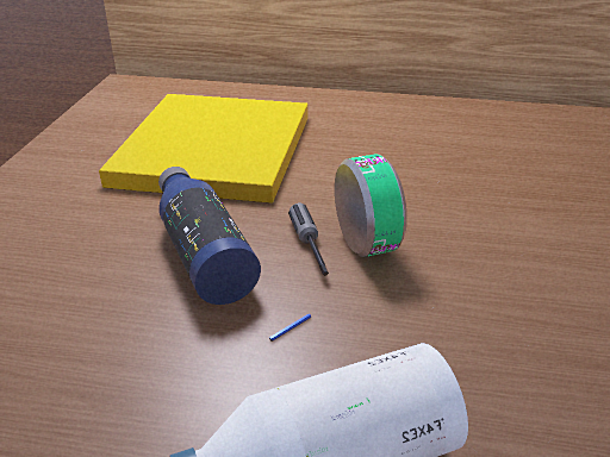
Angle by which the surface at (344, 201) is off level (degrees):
90 deg
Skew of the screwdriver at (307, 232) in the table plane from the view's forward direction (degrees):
14 deg
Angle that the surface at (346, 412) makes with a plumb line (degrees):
66 deg
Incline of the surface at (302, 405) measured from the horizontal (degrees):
3 deg
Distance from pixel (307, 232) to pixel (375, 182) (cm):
9 cm
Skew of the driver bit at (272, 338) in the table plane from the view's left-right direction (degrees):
42 deg
